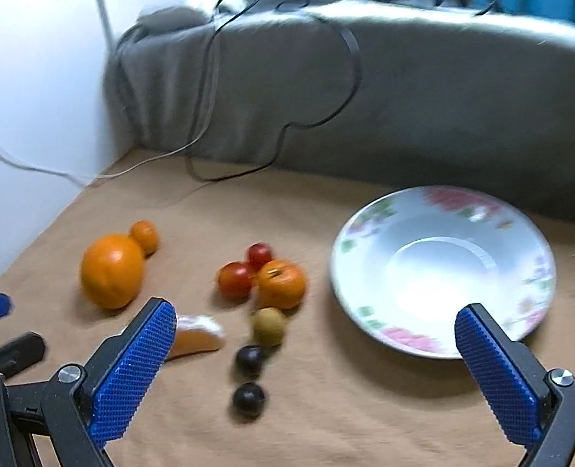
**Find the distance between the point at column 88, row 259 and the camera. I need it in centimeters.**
27.5 centimetres

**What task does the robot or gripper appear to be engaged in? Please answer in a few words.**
Apparently picking up objects from the table.

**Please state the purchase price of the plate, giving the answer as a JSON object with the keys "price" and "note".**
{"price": null, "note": "The purchase price cannot be determined from the photo."}

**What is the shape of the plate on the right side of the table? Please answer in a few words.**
Round.

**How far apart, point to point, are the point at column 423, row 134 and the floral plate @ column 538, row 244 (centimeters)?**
15.5 centimetres

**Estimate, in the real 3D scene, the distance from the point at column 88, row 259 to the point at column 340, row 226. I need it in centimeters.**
24.5 centimetres

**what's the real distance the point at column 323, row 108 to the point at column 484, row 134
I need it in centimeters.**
16.9 centimetres

